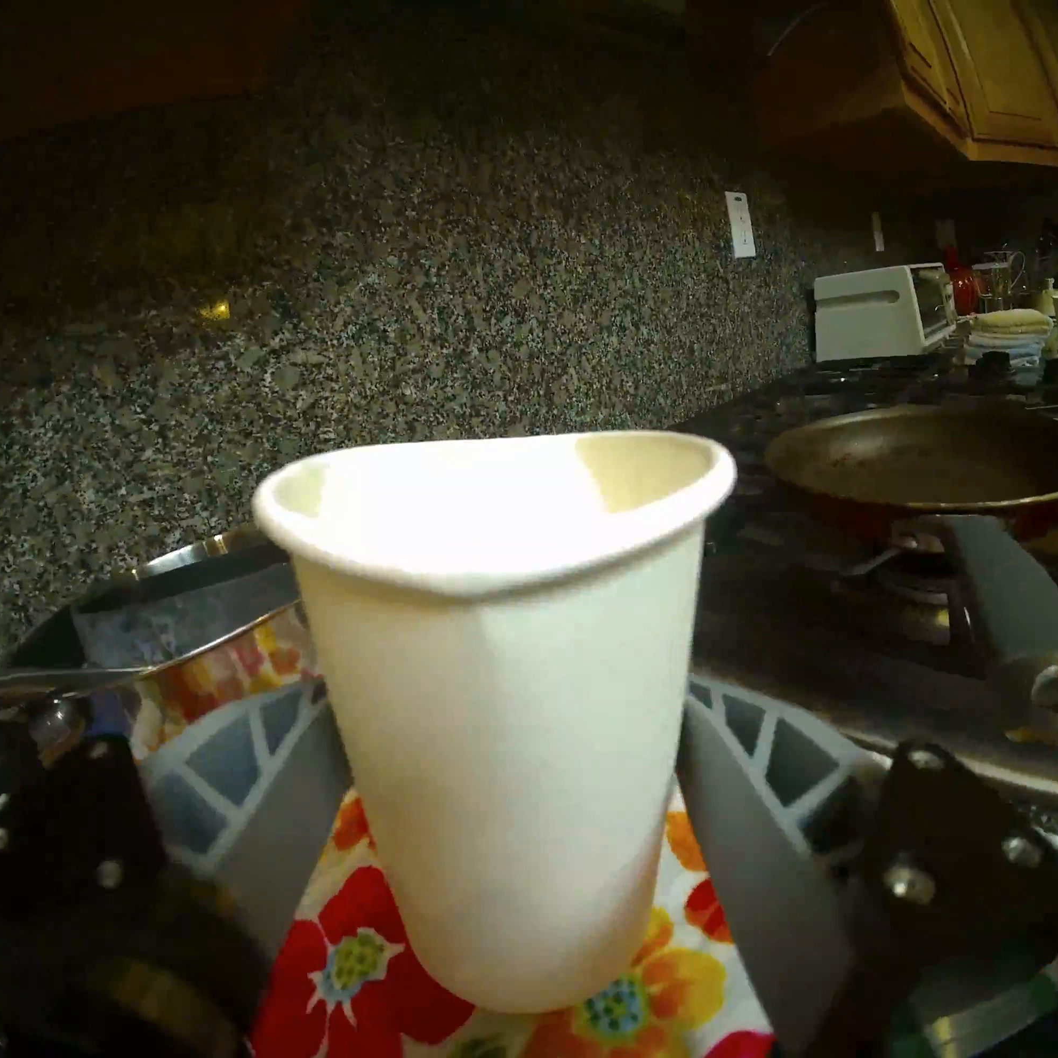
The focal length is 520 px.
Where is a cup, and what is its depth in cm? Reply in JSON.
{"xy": [479, 711], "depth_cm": 6.4}
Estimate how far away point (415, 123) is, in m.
0.475
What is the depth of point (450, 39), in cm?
47.8
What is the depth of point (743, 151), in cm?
81.6
